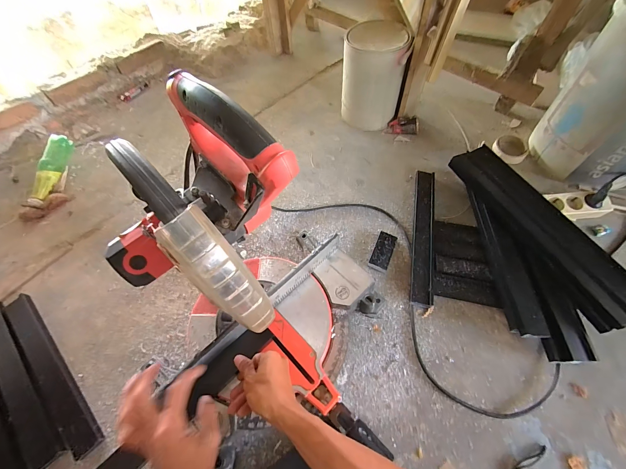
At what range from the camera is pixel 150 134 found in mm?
927

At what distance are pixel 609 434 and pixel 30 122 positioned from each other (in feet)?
5.12

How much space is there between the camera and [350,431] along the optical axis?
455 mm

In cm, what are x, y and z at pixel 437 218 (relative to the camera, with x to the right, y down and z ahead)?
(32.0, -4.1, 72.9)

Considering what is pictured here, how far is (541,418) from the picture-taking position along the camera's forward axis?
1.637ft

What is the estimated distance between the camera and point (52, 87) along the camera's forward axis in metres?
0.86

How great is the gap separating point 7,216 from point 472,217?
1.22 meters

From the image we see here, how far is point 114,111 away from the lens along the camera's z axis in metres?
0.95

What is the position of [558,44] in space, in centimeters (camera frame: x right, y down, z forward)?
(61.1, -47.3, 70.6)

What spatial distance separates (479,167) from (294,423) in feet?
2.18

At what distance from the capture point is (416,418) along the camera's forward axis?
0.51 meters

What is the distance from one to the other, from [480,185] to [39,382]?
99.8cm

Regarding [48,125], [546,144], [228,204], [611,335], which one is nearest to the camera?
[228,204]

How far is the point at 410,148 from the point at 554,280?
0.49 meters

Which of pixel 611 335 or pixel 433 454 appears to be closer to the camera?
pixel 433 454

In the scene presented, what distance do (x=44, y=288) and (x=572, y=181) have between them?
132.6cm

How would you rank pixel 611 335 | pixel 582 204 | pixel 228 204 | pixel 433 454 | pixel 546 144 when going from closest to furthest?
pixel 228 204 → pixel 433 454 → pixel 611 335 → pixel 582 204 → pixel 546 144

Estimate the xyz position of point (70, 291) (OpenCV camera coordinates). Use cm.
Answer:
(-56.3, 13.3, 65.8)

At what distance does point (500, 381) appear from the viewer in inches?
20.72

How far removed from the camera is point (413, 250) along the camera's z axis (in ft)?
2.18

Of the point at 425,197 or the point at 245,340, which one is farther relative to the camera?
the point at 425,197

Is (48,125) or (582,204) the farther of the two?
(48,125)

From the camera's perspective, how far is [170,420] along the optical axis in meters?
0.34
